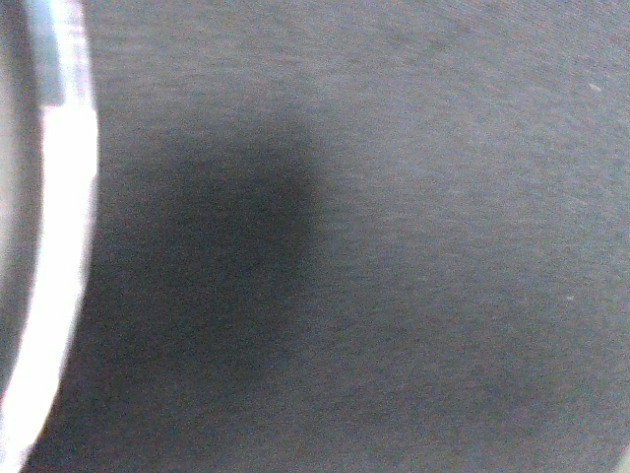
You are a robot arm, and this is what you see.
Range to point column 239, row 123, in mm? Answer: 136 mm
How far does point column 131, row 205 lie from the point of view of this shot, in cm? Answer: 13.6 cm
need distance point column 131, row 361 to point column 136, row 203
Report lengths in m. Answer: 0.036 m
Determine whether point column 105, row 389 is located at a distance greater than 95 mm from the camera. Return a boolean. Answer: True
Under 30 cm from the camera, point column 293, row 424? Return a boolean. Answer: True
